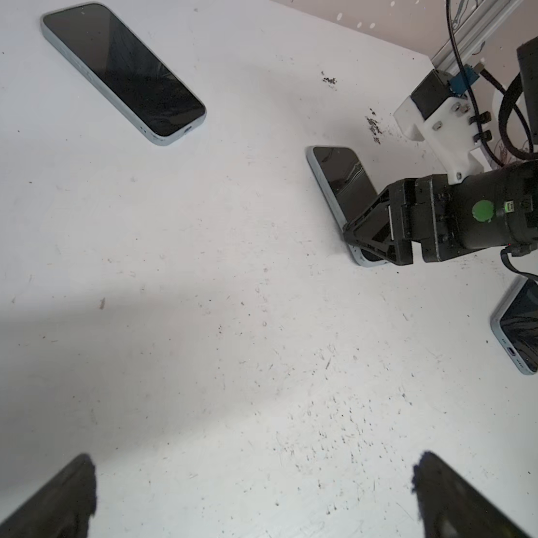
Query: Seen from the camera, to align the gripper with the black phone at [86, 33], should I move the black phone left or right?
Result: Right.
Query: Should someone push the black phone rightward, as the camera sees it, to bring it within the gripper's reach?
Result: Yes.
